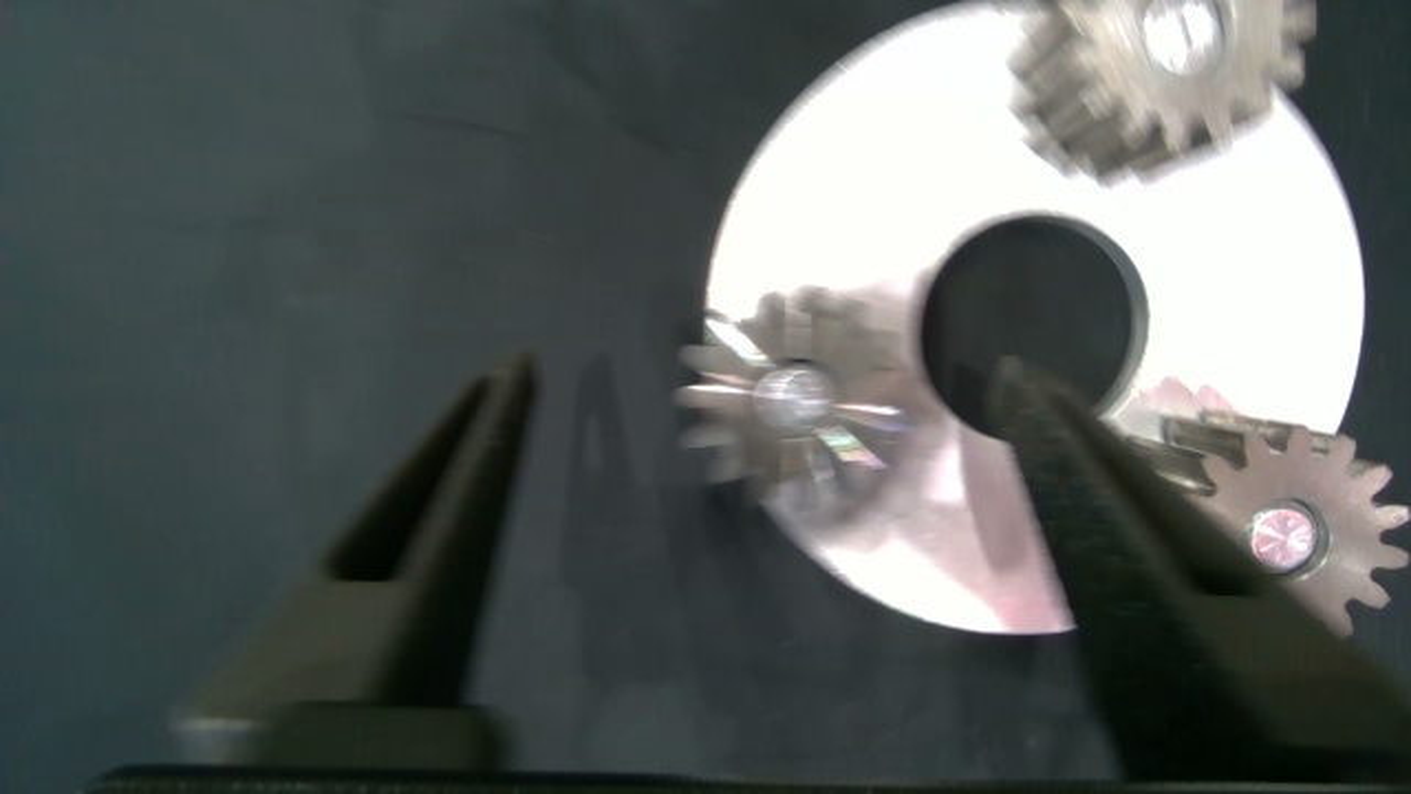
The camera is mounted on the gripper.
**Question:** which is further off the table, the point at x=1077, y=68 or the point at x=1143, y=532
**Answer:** It's the point at x=1143, y=532.

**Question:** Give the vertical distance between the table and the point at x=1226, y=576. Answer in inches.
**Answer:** Its height is 3 inches.

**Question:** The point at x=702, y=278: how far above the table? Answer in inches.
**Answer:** It's 0 inches up.

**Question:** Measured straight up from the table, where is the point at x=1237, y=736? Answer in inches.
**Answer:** Its height is 4 inches.

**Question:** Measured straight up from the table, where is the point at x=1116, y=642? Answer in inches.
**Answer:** It's 3 inches up.

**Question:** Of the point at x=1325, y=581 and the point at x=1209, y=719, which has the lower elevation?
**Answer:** The point at x=1325, y=581 is lower.

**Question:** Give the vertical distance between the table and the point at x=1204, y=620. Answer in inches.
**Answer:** Its height is 4 inches.

